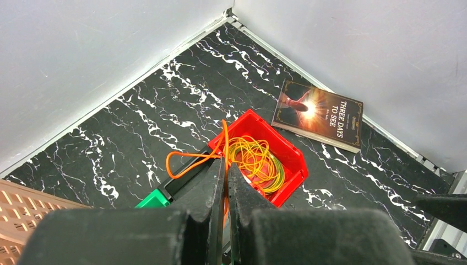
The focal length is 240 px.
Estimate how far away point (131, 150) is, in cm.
53.0
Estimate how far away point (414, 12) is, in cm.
41.3
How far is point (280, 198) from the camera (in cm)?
46.0
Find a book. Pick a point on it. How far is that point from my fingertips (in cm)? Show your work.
Where the fingertips would meet: pixel (225, 163), depth ≈ 14.9 cm
Book: pixel (315, 112), depth ≈ 58.1 cm
Forward = object depth - fingertip depth = 58.1 - 14.9 = 43.2 cm
Right of the fingertips ≈ 21.3 cm
Down from the fingertips ≈ -7.1 cm
Distance = sqrt(forward^2 + right^2 + down^2) = sqrt(43.2^2 + 21.3^2 + (-7.1)^2) = 48.7 cm
